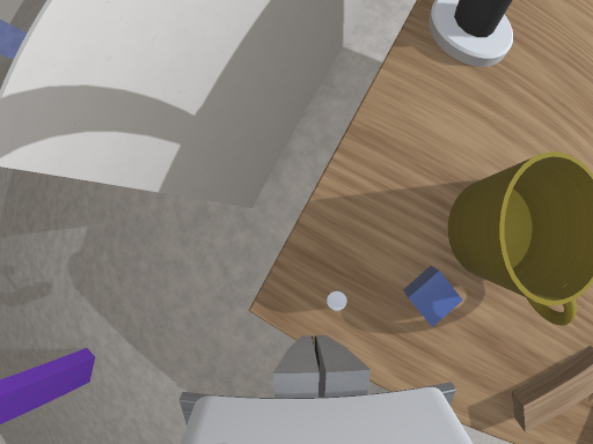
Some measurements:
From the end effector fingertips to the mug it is 22.6cm.
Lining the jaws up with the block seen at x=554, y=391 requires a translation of 23.8cm right and 10.0cm down.
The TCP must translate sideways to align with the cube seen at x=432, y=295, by 9.8cm right.
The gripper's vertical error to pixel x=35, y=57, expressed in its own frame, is 23.8cm up.
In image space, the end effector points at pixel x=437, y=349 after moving down.
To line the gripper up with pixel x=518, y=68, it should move 22.0cm right and 20.7cm up.
